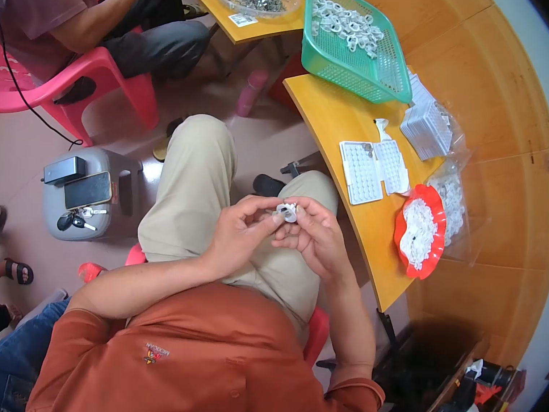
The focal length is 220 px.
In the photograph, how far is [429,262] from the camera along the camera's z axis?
47.8 cm

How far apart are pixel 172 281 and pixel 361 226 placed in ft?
1.247

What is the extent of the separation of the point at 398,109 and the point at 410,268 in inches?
17.11

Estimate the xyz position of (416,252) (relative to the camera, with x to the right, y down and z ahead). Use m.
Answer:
(0.366, 0.118, 0.477)

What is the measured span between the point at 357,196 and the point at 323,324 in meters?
0.285

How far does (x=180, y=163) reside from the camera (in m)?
0.354

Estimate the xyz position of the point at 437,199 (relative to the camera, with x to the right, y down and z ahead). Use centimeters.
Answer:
(45.6, -1.7, 49.6)

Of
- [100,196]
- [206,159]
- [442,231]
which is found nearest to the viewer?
[206,159]

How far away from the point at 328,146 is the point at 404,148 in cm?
28.2

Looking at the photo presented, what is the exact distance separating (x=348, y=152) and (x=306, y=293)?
12.33 inches

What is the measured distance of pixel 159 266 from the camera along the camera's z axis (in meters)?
0.273

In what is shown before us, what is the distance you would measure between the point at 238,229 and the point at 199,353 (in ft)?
0.566

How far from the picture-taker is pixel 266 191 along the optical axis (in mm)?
910

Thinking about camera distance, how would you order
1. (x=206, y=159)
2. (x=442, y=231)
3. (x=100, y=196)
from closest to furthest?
(x=206, y=159), (x=100, y=196), (x=442, y=231)

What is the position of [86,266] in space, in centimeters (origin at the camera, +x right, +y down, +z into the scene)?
(-73.5, 24.3, 62.2)

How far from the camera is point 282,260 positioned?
1.533 feet

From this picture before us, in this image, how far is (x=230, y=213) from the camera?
11.60 inches

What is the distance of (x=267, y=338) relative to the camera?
10.84 inches

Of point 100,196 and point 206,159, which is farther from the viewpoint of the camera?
point 100,196

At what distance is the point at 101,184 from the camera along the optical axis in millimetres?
432

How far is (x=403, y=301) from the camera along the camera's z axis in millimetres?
1174
